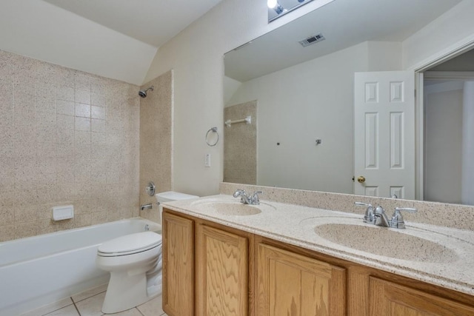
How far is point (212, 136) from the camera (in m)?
1.822
